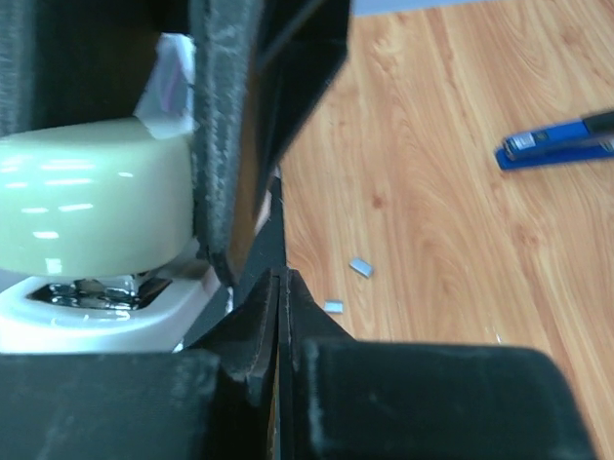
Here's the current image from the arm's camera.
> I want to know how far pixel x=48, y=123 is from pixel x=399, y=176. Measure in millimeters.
They're about 494 mm apart.
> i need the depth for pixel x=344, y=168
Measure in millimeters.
About 543 mm.
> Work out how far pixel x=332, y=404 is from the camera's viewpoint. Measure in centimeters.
Around 3.2 cm.
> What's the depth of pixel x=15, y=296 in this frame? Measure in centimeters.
It's roughly 6.0 cm from the lens.
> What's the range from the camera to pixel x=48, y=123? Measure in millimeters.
68 mm or so.
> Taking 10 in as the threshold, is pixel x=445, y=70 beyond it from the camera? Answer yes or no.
yes
